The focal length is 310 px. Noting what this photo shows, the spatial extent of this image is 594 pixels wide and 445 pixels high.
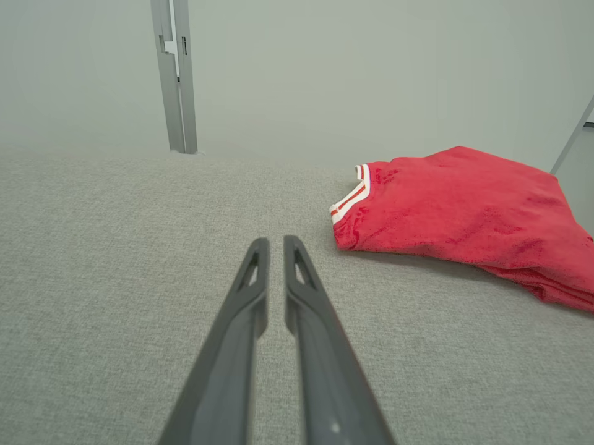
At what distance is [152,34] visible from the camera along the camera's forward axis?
0.631 metres

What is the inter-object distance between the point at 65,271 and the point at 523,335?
0.356m

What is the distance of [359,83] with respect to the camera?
0.720 m

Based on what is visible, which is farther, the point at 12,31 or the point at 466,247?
the point at 12,31

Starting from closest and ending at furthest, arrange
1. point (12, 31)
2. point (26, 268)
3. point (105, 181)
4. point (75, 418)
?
point (75, 418), point (26, 268), point (105, 181), point (12, 31)

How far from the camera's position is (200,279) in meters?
0.235

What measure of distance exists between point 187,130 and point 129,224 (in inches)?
21.60

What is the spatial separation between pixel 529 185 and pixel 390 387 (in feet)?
0.827

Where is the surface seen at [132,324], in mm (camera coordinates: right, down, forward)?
(-112, 70, 197)

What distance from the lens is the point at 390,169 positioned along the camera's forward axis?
360 millimetres

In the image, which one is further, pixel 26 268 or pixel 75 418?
pixel 26 268

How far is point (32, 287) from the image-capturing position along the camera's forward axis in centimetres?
20.5

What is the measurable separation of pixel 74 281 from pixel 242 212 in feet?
0.532

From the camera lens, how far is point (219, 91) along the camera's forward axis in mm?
709

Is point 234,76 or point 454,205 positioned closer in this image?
point 454,205

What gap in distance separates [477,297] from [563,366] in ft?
0.223

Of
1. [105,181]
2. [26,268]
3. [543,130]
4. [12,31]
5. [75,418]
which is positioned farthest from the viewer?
[543,130]

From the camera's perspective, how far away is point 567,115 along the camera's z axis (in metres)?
0.791

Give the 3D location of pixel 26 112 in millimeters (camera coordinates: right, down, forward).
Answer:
(-696, -286, 702)

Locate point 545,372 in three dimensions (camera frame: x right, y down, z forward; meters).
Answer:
(0.170, 0.103, 0.218)

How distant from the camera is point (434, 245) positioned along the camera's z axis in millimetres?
267

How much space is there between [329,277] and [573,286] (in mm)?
195

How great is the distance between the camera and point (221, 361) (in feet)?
0.199
